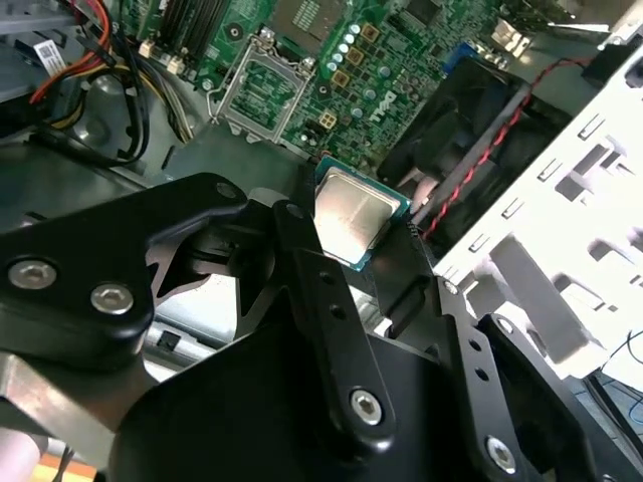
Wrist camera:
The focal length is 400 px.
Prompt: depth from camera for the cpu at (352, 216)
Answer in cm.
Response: Around 15.0cm.

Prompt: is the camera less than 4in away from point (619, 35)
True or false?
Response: False

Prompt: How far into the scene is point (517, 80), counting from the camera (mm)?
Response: Looks like 172mm.

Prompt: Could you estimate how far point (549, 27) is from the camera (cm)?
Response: Approximately 24.0cm.

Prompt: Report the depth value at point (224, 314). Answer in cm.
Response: Estimated at 23.4cm.

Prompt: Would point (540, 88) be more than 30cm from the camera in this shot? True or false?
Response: False

